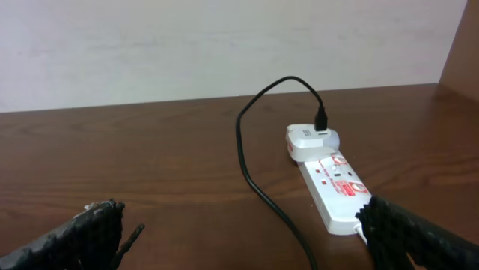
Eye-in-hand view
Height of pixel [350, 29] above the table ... 14.7 cm
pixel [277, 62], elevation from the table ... 8.0 cm
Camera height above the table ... 24.5 cm
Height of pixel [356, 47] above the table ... 10.4 cm
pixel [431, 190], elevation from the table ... 0.0 cm
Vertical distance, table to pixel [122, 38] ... 15.9 cm
